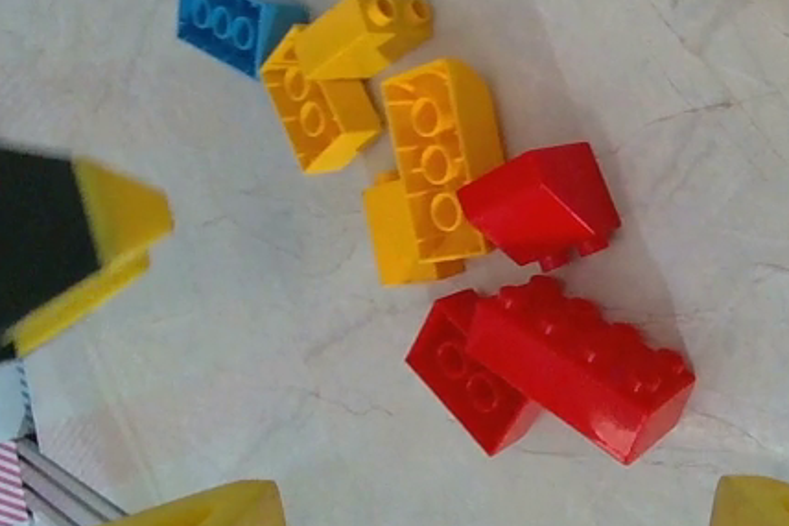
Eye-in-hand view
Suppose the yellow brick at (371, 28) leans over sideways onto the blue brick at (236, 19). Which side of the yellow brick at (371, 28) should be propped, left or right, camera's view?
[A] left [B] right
[A]

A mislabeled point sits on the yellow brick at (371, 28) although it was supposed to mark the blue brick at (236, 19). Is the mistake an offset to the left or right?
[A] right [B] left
[A]

